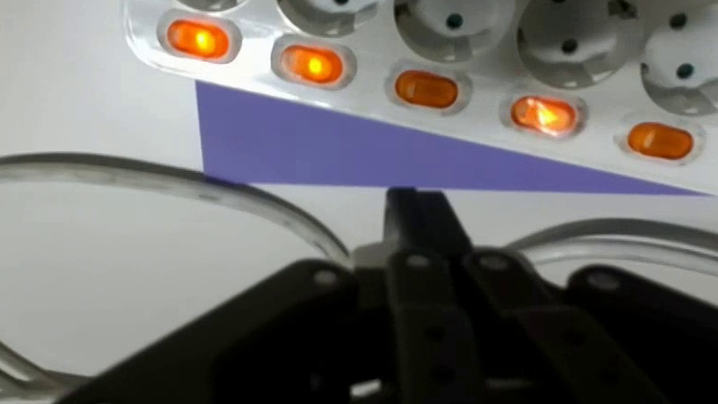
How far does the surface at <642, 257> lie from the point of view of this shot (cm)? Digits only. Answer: 30.5
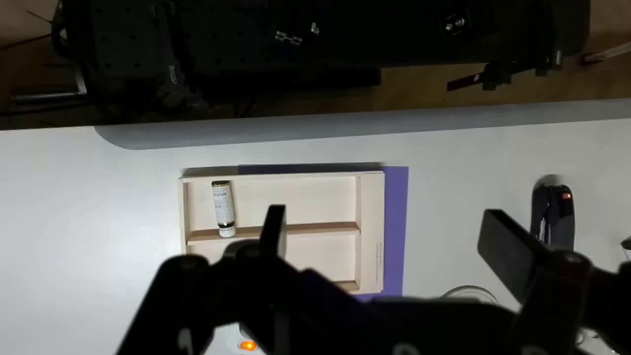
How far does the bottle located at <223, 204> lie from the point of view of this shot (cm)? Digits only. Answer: 47.0
